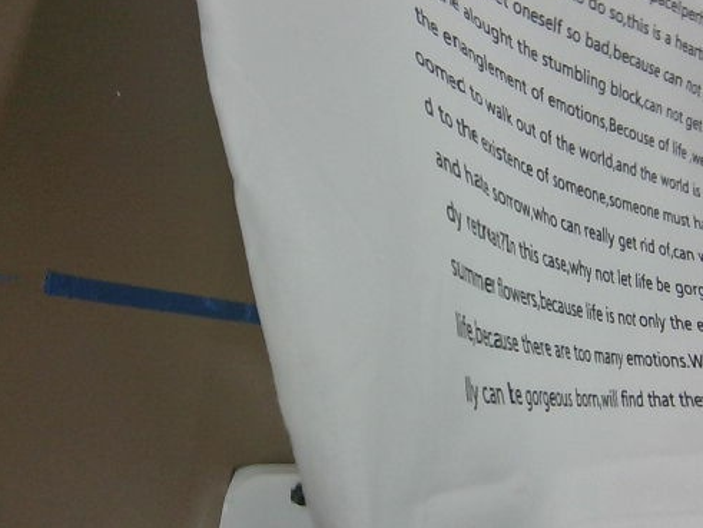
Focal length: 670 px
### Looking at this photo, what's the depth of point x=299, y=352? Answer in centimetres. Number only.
18.0

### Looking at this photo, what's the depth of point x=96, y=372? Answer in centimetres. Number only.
27.4

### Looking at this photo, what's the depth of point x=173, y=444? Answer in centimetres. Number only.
29.5

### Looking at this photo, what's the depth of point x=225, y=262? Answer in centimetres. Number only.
29.6

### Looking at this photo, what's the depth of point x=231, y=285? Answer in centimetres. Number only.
29.9

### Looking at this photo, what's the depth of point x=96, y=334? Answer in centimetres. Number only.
27.2

